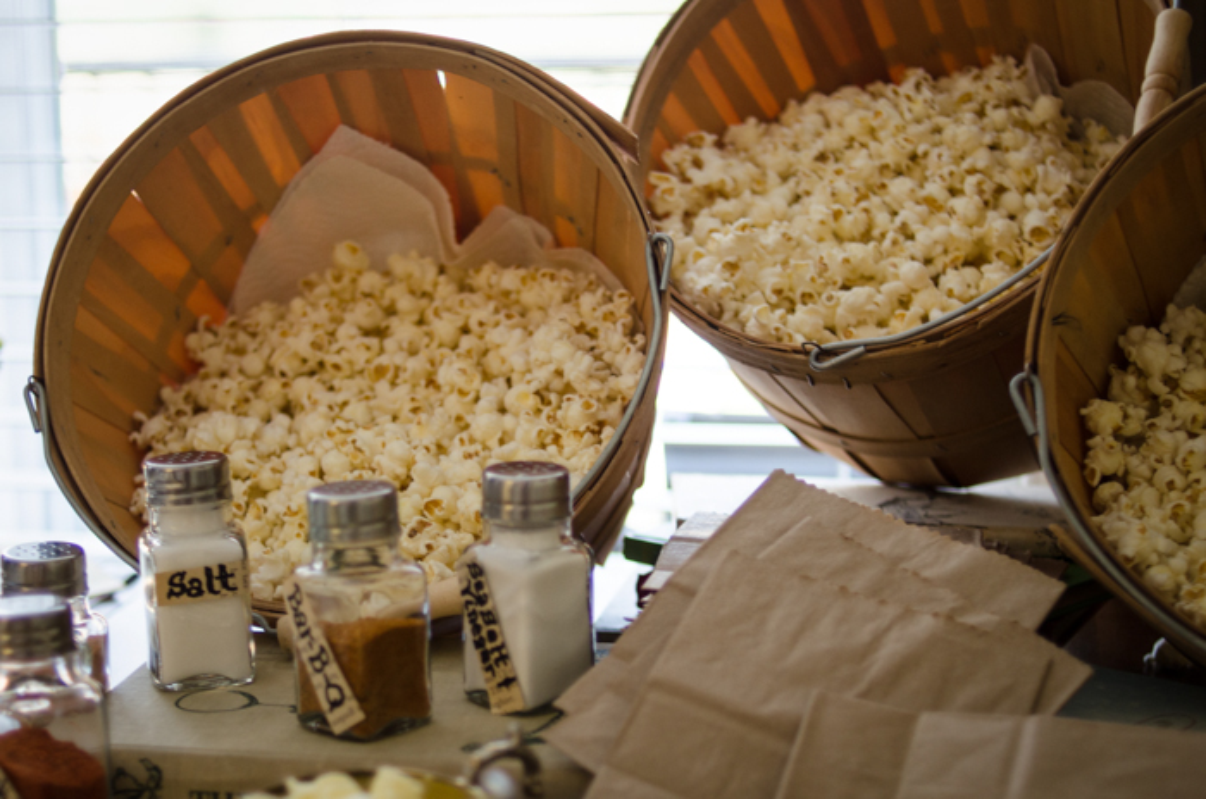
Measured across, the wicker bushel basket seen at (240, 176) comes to 32.0 centimeters.
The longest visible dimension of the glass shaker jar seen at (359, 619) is 9.6 centimeters.
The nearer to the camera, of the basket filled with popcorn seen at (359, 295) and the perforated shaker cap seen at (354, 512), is the perforated shaker cap.
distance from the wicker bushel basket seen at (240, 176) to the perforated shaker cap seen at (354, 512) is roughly 30.7 centimeters
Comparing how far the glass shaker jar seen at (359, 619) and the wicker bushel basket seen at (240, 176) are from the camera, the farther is the wicker bushel basket.
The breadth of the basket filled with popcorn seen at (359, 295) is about 32.9 centimeters.
